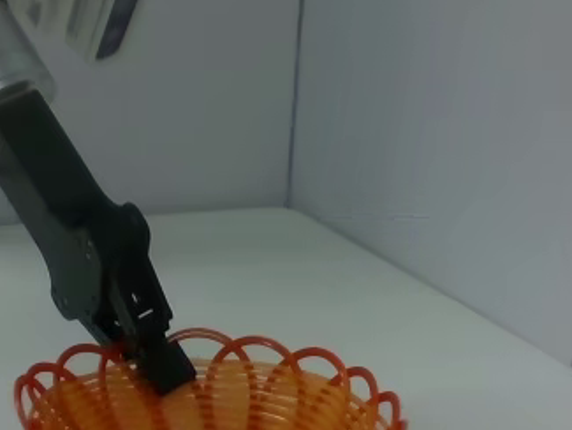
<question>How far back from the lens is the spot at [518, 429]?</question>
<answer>59.0 cm</answer>
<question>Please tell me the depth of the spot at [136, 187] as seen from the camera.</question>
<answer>94.9 cm</answer>
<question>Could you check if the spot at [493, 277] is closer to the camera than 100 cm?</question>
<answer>Yes</answer>
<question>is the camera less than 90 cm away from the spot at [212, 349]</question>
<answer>Yes</answer>
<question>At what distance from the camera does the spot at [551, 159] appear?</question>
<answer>67.8 cm</answer>
